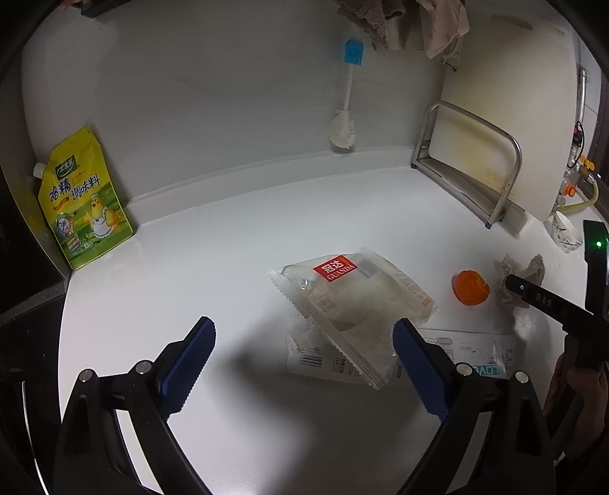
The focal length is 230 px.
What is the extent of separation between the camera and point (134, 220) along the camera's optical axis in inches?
10.85

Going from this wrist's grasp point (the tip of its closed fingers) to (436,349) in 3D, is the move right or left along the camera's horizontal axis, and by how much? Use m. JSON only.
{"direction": "right", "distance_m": 0.053}

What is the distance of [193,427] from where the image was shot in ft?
0.424

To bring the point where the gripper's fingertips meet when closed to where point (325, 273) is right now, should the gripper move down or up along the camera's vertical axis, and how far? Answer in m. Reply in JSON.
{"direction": "up", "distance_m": 0.023}

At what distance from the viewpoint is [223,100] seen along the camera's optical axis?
238 mm

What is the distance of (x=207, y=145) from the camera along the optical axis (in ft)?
0.885

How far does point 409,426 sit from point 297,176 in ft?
1.185

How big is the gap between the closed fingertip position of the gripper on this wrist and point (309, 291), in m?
0.022

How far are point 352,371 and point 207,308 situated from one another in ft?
0.473

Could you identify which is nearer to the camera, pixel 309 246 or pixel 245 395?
pixel 245 395

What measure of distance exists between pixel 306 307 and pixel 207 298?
0.120m

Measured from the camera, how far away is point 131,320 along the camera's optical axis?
186 millimetres

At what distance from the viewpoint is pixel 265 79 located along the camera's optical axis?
237 mm

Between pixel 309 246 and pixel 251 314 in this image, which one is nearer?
pixel 251 314

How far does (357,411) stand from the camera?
148 mm

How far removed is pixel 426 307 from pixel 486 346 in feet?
0.286

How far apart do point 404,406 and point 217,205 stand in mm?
334

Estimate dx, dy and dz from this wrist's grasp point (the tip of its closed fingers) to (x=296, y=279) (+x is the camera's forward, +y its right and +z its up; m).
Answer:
(0.025, -0.005, 0.019)

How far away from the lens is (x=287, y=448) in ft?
0.416

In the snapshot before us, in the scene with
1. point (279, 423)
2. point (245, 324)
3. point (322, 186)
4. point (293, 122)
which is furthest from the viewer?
point (322, 186)

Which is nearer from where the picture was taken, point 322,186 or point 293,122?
point 293,122

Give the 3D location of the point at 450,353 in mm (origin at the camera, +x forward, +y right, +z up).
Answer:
(159, 125, -84)

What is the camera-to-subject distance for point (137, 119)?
197 mm

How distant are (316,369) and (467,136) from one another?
1.439 feet

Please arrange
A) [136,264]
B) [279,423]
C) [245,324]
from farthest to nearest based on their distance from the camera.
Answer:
[136,264] → [245,324] → [279,423]

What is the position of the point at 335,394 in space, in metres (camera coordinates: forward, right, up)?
(0.158, 0.025, -0.109)

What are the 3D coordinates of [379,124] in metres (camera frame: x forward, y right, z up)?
(0.355, 0.134, 0.233)
